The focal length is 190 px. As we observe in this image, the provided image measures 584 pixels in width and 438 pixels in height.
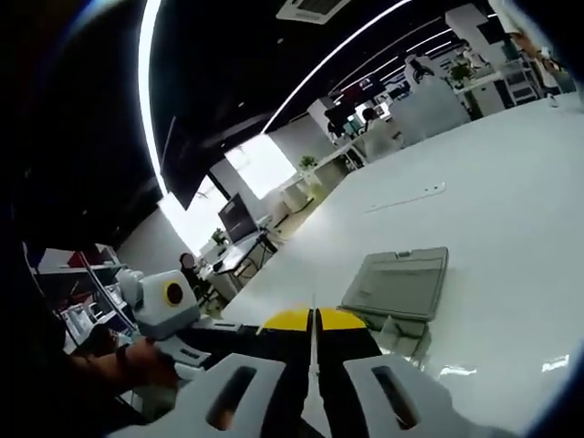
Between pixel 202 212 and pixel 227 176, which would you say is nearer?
pixel 202 212

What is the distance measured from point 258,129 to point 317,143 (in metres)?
1.86

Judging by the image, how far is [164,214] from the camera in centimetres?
341.8

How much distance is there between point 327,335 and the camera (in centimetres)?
7.5

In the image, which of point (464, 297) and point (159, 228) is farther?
point (159, 228)

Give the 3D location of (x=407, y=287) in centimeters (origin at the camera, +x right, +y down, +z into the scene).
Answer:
(14.8, 9.7, 24.9)

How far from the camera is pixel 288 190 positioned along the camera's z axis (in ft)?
16.11

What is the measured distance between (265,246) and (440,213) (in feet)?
3.20

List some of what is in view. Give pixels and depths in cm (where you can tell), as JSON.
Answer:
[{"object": "fixture", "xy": [400, 282], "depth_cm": 26.7}, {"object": "counter", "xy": [511, 182]}]

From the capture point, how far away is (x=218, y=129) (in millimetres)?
3434

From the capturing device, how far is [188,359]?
0.11 meters

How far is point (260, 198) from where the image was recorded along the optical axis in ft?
16.45

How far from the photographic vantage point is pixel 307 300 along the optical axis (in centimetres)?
44.6

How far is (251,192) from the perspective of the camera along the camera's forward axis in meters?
4.92

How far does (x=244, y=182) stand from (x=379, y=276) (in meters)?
5.04

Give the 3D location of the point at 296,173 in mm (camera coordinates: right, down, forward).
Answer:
(-353, -1419, 5447)

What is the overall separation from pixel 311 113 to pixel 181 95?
14.448 feet

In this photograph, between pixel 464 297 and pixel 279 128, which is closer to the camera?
pixel 464 297
